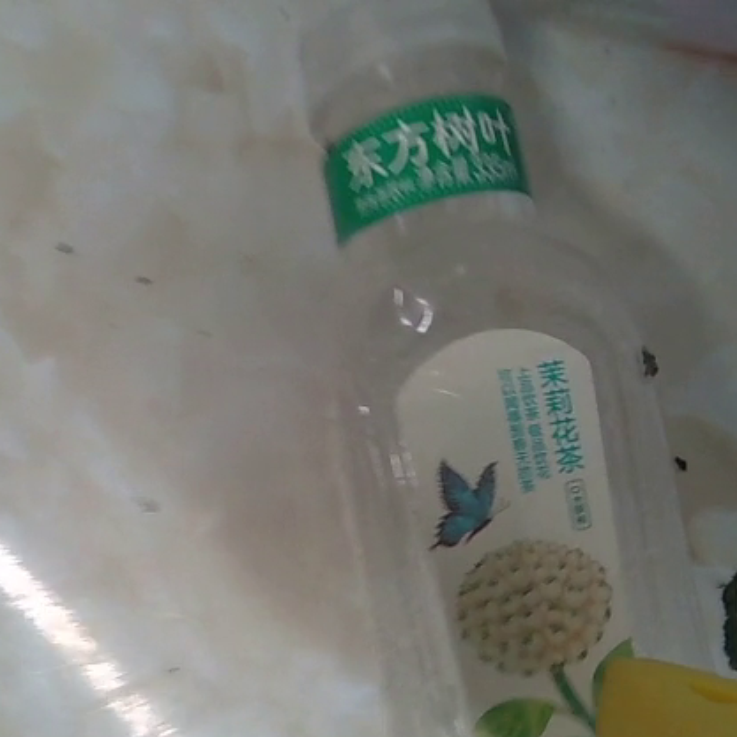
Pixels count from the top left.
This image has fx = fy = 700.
Operator: Do I correct left or right to get aligned with the small dark scrap at (x=732, y=591)?
Robot: right
Operator: Tell me whether the jaws would still fall short of the small dark scrap at (x=732, y=591) once pushed 2 inches along their axis. Answer yes or no.
Robot: yes
